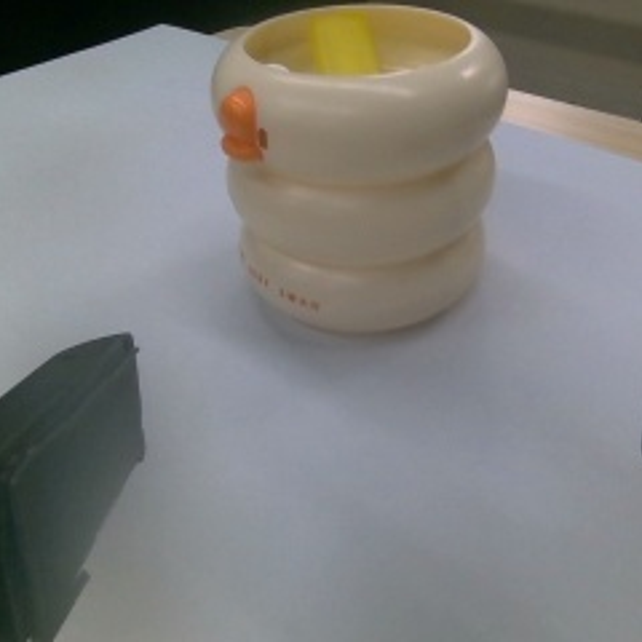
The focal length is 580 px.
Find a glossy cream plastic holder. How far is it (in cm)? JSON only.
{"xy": [359, 86], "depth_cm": 17.0}
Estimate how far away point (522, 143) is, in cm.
34.5
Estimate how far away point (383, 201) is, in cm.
18.8
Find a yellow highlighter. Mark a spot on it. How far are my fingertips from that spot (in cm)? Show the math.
Where the fingertips would meet: at (387, 353), depth ≈ 11.2 cm
Yellow highlighter: at (343, 49), depth ≈ 22.8 cm
Ahead = object depth - fingertip depth = 22.8 - 11.2 = 11.6 cm
Right of the fingertips ≈ -0.8 cm
Down from the fingertips ≈ -11.3 cm
Straight-line distance = sqrt(ahead^2 + right^2 + down^2) = sqrt(11.6^2 + (-0.8)^2 + (-11.3)^2) = 16.2 cm
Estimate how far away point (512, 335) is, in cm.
22.7
